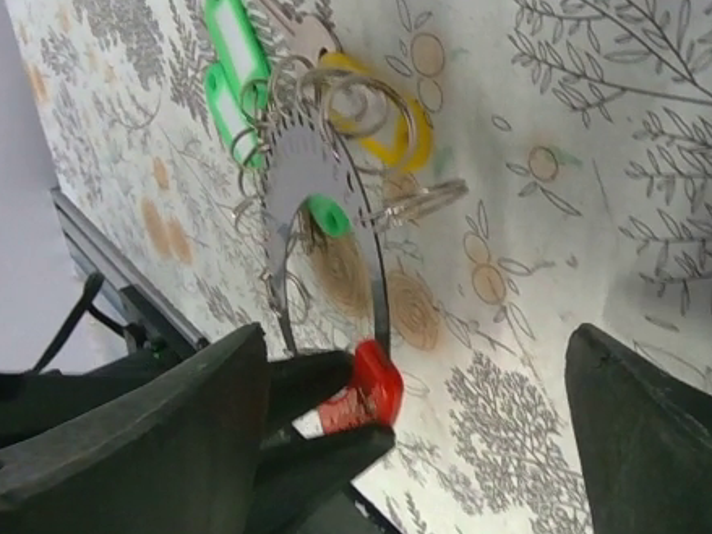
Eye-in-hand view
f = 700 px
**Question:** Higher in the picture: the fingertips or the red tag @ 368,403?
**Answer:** the fingertips

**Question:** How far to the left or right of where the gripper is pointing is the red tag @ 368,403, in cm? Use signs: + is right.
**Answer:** -1.2

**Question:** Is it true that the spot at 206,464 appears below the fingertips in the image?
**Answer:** yes

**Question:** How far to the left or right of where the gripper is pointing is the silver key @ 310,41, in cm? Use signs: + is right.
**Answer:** -3.3

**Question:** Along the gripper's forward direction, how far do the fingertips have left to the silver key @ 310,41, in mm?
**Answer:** 106

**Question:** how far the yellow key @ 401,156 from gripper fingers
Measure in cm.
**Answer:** 6.3

